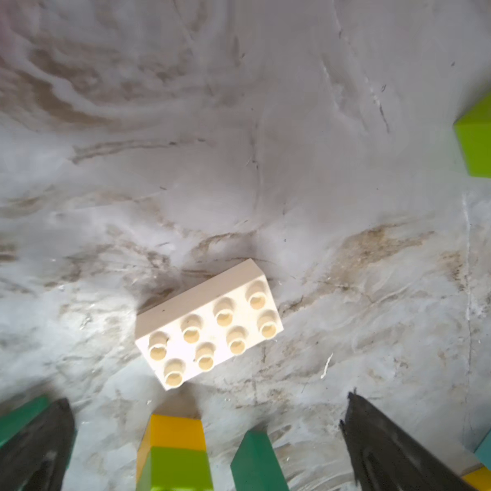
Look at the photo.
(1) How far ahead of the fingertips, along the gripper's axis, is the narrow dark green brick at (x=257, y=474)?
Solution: 1.0 inches or so.
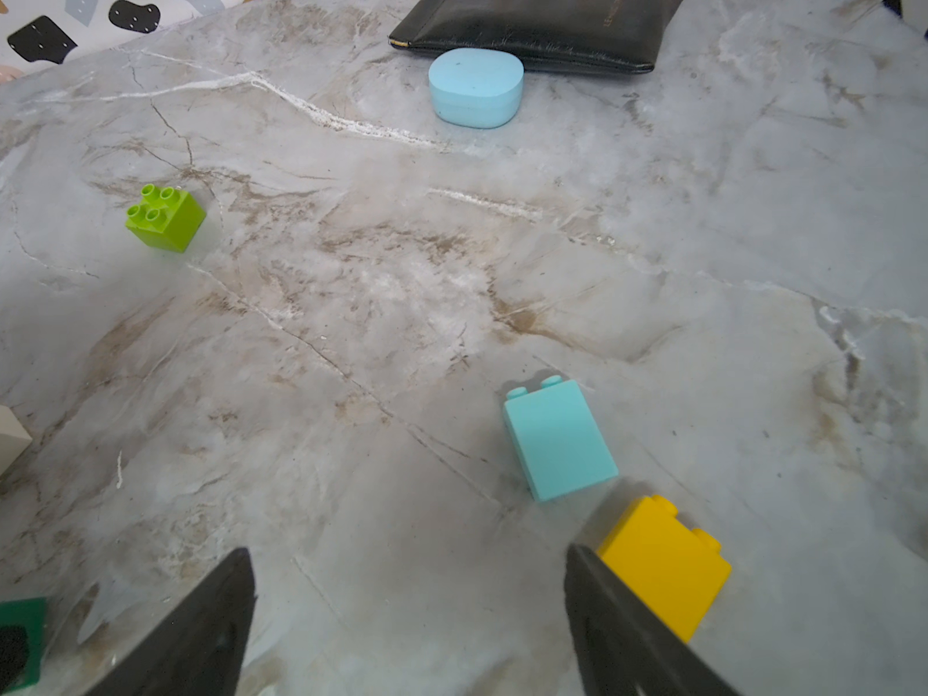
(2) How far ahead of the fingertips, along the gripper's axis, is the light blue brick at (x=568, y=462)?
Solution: 2.2 inches or so.
